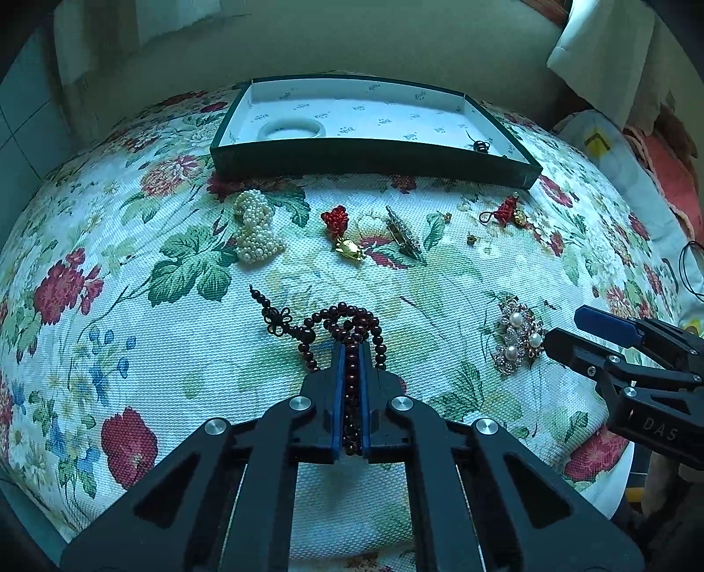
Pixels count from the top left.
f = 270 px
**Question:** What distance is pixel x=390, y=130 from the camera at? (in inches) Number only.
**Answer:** 10.8

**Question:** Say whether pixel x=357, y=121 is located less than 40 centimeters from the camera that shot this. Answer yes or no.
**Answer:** yes

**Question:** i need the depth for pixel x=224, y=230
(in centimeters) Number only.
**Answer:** 17.4

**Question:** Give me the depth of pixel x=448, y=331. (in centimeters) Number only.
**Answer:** 15.3

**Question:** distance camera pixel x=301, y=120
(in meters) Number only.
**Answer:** 0.251

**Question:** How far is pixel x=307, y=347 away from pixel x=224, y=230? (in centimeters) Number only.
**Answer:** 10.5

